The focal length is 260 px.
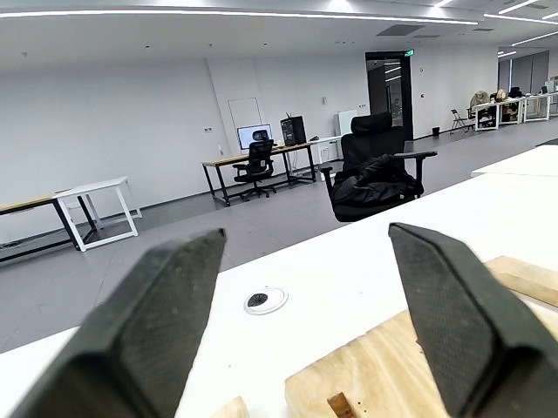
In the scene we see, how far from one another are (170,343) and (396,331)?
0.768 ft

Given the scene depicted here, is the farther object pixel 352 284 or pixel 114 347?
pixel 352 284

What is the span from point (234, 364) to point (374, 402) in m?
0.15

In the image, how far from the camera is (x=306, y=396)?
0.20 meters

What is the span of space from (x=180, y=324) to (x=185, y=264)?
1.5 cm

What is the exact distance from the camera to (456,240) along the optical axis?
0.229ft

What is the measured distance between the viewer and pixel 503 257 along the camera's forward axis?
1.083 feet

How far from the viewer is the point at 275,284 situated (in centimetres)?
40.2

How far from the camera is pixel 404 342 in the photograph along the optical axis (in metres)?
0.23

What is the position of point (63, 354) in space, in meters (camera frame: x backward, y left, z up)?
(-0.045, 0.039, -0.023)

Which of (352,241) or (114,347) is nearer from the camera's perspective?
(114,347)

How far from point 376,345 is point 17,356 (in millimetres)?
452

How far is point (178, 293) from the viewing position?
2.63 inches

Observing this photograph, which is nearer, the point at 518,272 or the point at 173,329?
the point at 173,329

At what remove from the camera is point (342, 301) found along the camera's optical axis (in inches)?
13.53

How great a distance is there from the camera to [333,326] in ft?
0.99

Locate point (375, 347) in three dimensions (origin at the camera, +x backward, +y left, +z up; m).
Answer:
(-0.232, -0.074, -0.109)

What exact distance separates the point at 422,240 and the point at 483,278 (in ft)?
0.06

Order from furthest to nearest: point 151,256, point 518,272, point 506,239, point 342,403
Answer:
point 506,239
point 518,272
point 342,403
point 151,256

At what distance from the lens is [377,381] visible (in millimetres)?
202

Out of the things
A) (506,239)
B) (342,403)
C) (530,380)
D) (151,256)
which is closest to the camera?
(530,380)

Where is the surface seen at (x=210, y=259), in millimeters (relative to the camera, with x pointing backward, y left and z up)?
(-86, 26, -12)

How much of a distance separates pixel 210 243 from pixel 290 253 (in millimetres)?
400
